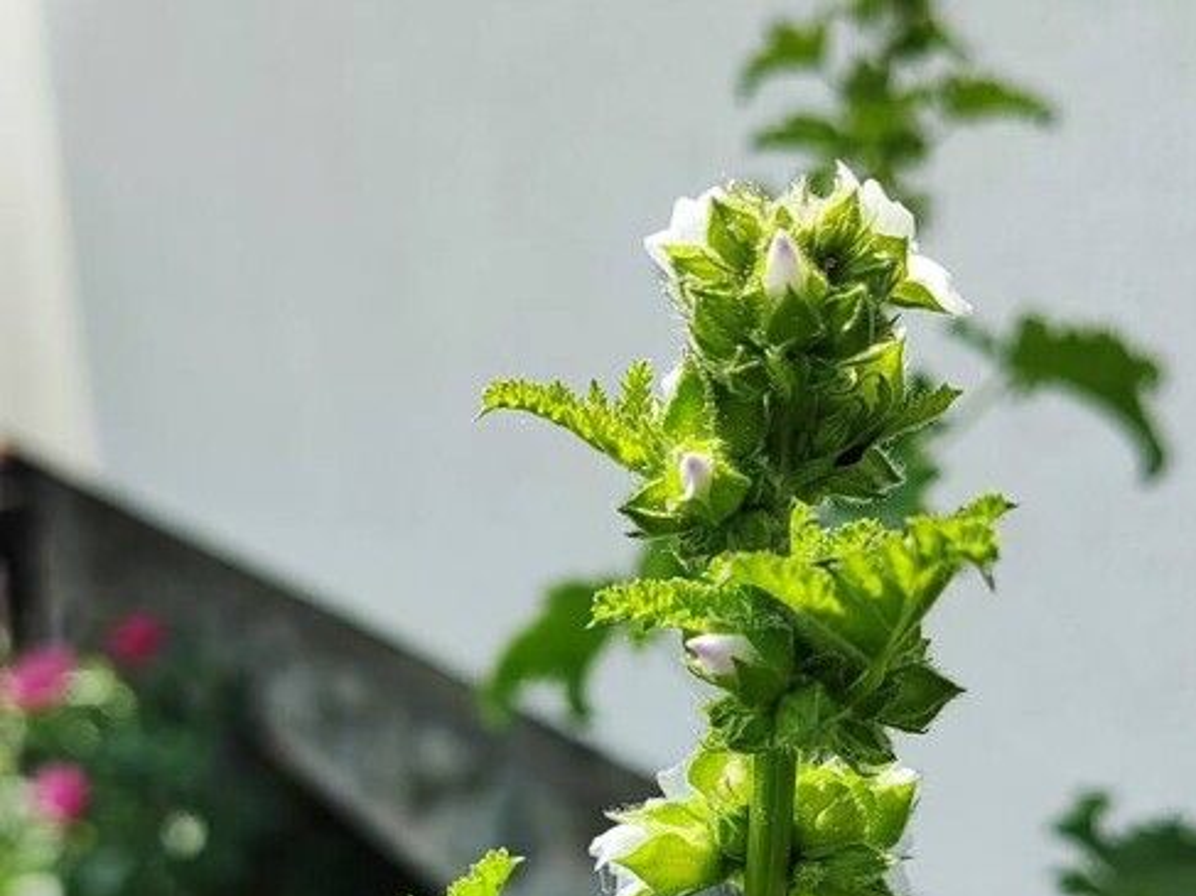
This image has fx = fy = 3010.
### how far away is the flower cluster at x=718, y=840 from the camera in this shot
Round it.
35 cm

